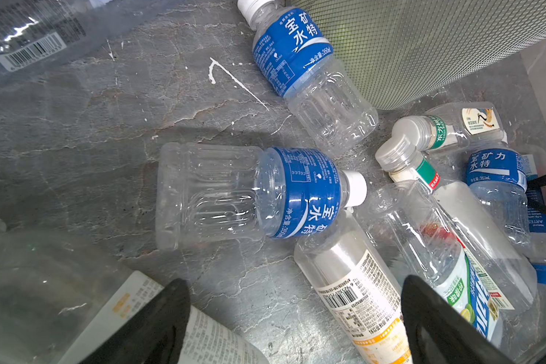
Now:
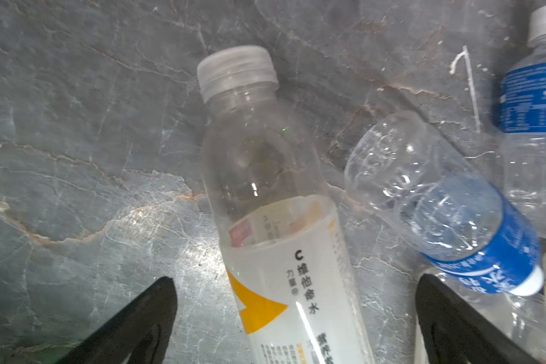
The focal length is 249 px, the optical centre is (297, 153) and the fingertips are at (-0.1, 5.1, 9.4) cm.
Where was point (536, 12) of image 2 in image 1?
[238, 6]
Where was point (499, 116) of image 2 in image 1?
[278, 87]
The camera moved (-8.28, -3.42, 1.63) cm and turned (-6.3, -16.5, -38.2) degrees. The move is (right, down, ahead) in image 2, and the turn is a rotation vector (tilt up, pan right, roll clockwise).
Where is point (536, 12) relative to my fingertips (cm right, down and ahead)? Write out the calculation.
Match in image 1: (238, 6)
Lens distortion: small, but non-square pixels can throw off triangulation
Estimated depth: about 19.1 cm
Right of the camera: about 18.4 cm
Down from the camera: about -10.1 cm
Offset = (right, down, depth) - fingertips = (18.4, -10.1, 19.1) - (-0.1, 5.1, 9.4) = (18.5, -15.2, 9.7) cm
Is that point where the fingertips would close? no
